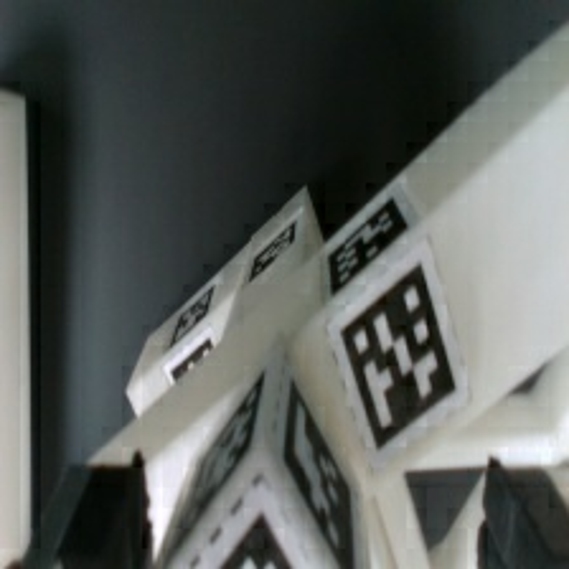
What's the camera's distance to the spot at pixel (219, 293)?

7.2 in.

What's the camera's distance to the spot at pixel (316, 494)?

3.3 in.

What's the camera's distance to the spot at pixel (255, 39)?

7.0 in.

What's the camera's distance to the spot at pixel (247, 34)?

7.0 in.

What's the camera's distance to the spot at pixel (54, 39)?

7.2 in.

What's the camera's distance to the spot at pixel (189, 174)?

7.5 in.

